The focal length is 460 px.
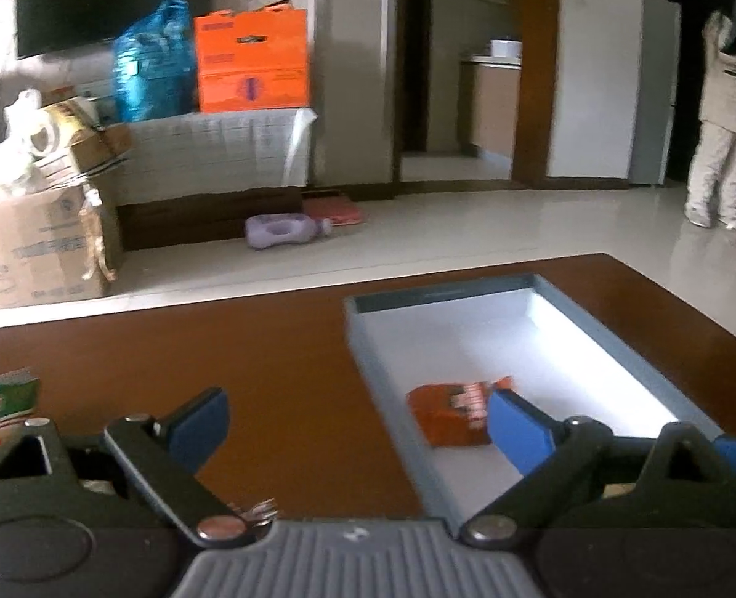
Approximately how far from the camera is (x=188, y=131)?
149.8cm

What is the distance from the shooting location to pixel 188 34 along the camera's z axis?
1.410 meters

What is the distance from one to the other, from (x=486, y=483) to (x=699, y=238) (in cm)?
252.6

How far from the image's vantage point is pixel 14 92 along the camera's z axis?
57.65 inches

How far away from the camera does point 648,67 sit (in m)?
2.364

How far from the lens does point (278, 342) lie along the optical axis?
14.30 inches

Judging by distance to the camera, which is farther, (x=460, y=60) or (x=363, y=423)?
(x=460, y=60)

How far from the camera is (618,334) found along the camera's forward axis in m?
0.379

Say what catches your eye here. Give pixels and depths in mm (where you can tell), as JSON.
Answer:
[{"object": "orange snack packet", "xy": [448, 416], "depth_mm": 251}, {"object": "grey tray", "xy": [611, 329]}]

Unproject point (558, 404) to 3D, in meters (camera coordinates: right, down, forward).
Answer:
(0.130, 0.072, 0.290)

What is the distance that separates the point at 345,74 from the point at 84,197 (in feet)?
4.236

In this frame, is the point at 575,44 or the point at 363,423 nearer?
the point at 363,423

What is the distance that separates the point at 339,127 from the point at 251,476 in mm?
2006

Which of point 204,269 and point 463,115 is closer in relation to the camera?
point 204,269

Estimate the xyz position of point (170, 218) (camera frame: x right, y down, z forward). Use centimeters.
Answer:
(-75.6, -30.3, 163.5)

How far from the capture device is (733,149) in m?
1.969

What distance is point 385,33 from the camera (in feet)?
6.171

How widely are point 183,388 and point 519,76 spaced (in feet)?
9.676
